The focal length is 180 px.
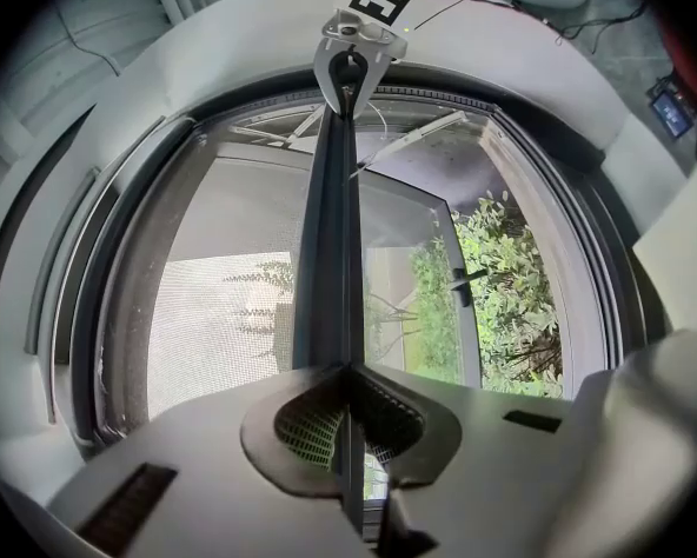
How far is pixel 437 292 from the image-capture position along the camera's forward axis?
0.486 metres

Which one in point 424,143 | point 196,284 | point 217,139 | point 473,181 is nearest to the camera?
point 196,284

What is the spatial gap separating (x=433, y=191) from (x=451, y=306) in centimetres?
47.0

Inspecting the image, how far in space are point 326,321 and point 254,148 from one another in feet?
1.655

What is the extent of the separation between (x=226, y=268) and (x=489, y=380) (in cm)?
81.2

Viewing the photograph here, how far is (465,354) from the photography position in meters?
0.434

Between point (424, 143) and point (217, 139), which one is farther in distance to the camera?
point (424, 143)

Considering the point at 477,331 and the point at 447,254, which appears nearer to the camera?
the point at 477,331

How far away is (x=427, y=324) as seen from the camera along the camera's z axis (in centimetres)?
44.2

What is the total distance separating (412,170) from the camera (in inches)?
21.75

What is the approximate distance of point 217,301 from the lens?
282mm

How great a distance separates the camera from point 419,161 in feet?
1.720

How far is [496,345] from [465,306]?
19.5 centimetres

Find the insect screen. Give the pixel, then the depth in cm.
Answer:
[223,317], 27.9 cm

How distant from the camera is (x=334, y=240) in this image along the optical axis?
130mm

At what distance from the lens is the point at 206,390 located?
230 mm

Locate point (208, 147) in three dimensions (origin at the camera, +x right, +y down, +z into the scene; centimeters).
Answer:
(-36.8, -34.2, 33.2)

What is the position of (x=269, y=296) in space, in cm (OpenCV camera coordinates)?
(-14.9, 3.2, 32.0)
